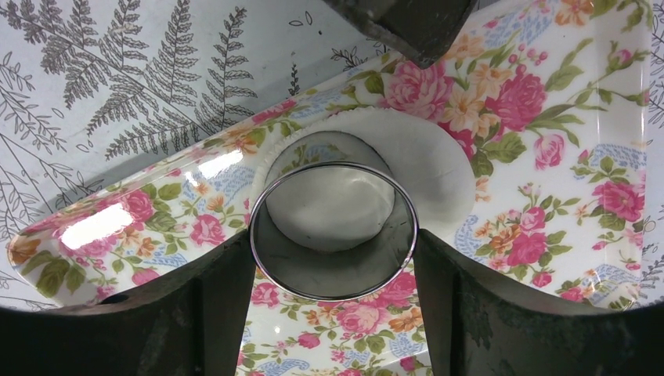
Measure the spot at 365,153 to the spot at 55,134, straight line.
A) 13.6 cm
B) 24.6 cm
=> A) 13.6 cm
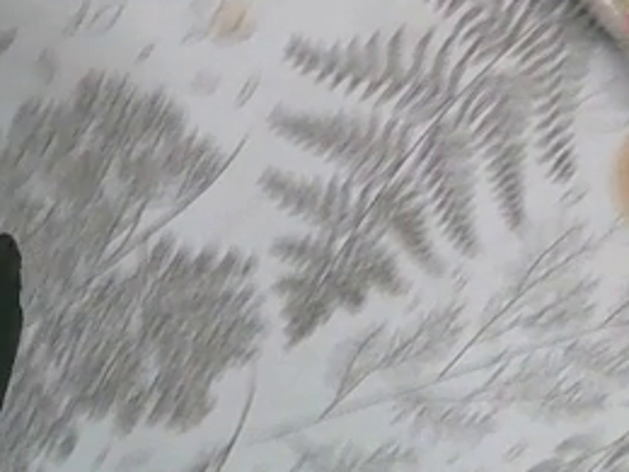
Measure the spot at 269,369 to the spot at 545,286, straight line.
A) 18.7 cm
B) 4.8 cm
C) 9.5 cm
D) 2.4 cm
=> C) 9.5 cm
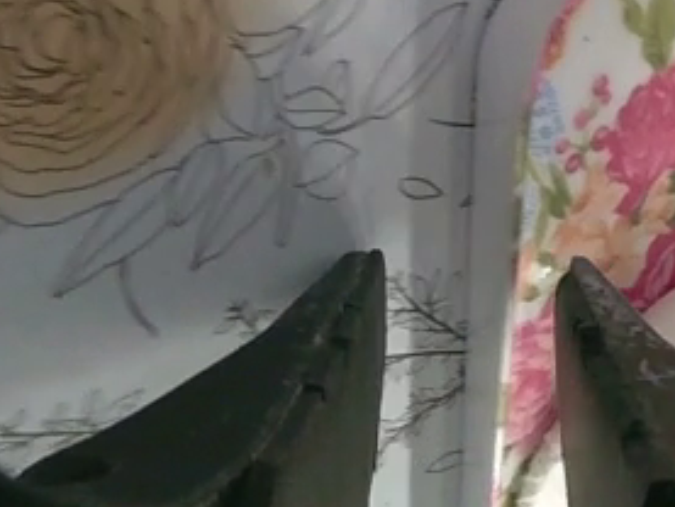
Measure the spot at 52,283 to the spot at 498,413, straight line.
A) 15.4 cm
B) 8.4 cm
C) 4.6 cm
=> B) 8.4 cm
